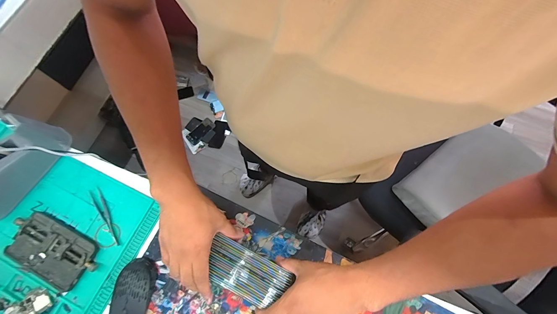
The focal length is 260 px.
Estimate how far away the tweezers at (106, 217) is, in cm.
51.1
